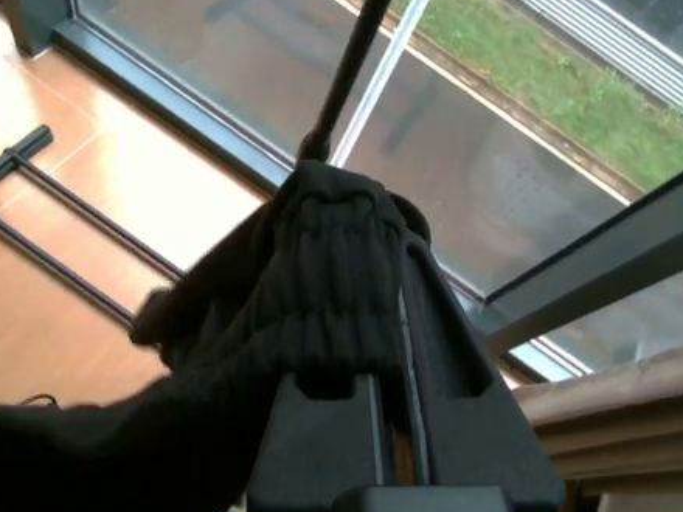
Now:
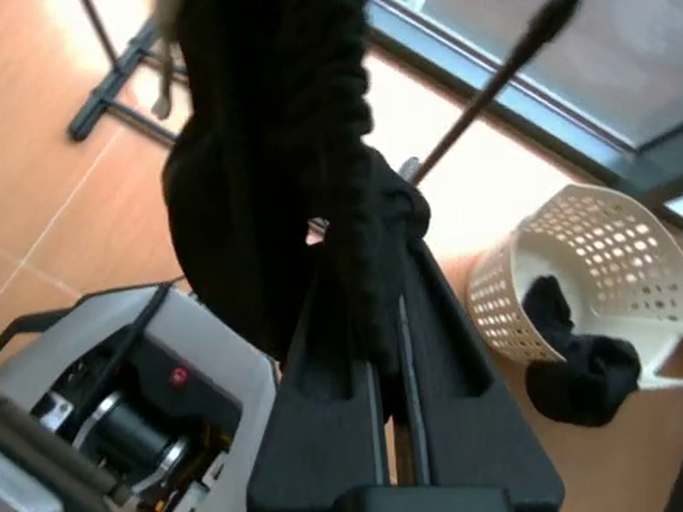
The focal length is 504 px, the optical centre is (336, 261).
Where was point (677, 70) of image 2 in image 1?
[508, 233]
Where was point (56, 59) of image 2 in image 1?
out of view
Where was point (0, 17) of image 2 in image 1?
out of view
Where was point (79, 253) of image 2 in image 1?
out of view
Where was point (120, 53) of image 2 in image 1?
out of view
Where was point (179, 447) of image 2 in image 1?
out of view
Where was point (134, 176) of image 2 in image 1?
out of view
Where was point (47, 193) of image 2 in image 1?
out of view
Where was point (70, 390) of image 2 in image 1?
out of view
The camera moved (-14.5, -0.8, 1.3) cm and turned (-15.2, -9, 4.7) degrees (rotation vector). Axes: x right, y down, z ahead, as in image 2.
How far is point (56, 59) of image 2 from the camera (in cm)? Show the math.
In image 1: out of view, so can't triangulate
Estimated depth ≈ 117.7 cm
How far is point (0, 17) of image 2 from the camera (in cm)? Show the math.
In image 1: out of view, so can't triangulate
Estimated depth ≈ 117.1 cm
